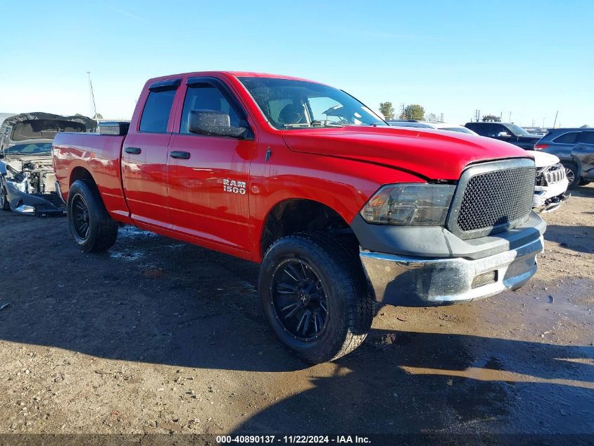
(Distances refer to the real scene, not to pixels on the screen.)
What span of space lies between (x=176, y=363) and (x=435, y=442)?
1749 millimetres

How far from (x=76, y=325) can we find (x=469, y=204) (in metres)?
3.17

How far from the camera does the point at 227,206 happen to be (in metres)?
3.65

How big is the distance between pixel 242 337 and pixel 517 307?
257cm

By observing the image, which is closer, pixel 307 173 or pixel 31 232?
pixel 307 173

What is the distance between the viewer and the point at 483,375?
3.01 meters

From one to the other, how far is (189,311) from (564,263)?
4.49 m

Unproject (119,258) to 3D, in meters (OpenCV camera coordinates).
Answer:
(-2.19, 0.43, 5.52)

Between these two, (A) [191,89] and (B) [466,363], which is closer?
(B) [466,363]

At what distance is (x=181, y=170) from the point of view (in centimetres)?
399

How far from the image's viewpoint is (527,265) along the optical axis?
3148mm

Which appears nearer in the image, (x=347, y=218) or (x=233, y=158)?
(x=347, y=218)

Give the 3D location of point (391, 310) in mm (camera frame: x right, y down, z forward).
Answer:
(866, 798, 4087)

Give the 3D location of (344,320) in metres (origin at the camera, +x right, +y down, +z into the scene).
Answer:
(0.30, 0.61, 2.81)

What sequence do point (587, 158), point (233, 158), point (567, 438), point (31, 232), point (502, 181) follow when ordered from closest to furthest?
point (567, 438) < point (502, 181) < point (233, 158) < point (31, 232) < point (587, 158)

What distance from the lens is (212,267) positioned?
5.17m

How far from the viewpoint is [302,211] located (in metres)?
3.47

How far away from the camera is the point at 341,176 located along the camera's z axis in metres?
2.80

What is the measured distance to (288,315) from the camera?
3277 millimetres

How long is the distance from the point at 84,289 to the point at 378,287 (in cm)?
314

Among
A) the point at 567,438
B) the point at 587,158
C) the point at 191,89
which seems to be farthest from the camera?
the point at 587,158

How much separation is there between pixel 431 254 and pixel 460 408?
3.06ft

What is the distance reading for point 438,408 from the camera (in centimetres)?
264
